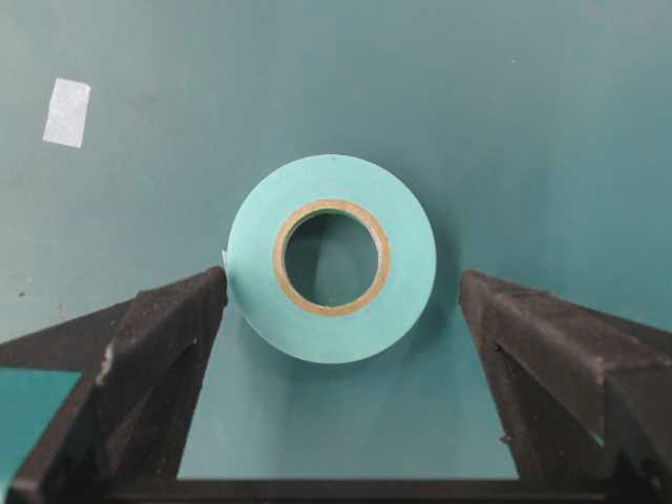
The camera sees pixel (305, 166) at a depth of 7 inches.
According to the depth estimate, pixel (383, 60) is 7 inches from the camera.
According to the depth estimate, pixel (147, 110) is 7 inches from the camera.
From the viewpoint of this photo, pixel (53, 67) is 7 inches away.
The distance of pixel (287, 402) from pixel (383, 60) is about 4 inches.
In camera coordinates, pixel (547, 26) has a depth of 7 inches.
